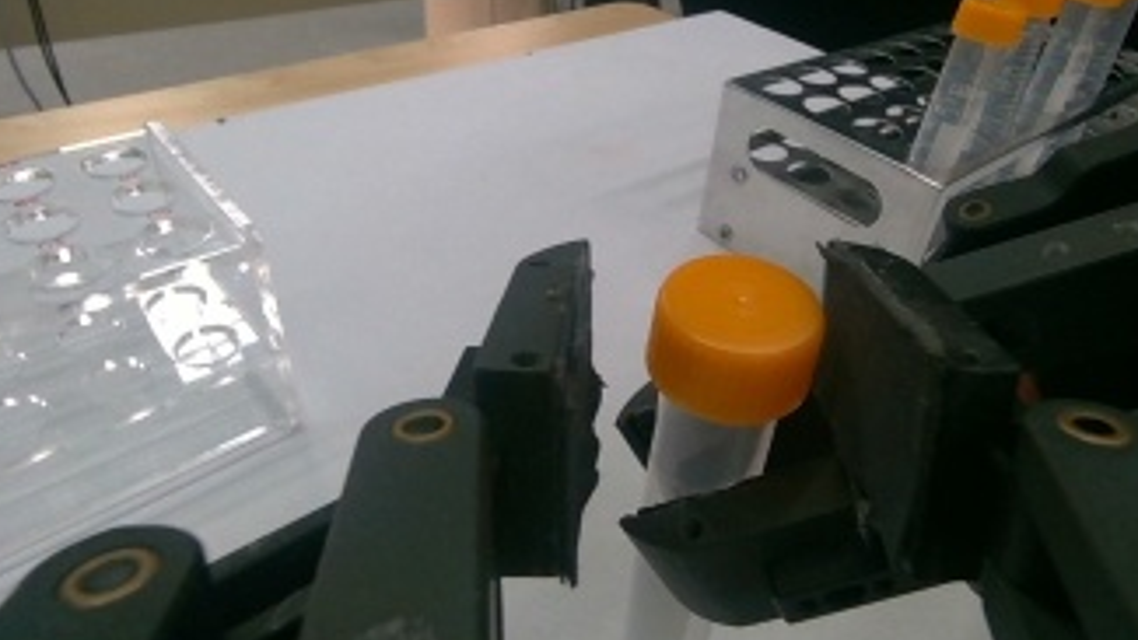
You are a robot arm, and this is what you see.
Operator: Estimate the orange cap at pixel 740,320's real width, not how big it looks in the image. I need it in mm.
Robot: 20mm, roughly.
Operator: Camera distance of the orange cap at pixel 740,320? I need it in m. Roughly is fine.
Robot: I'd say 0.09m.
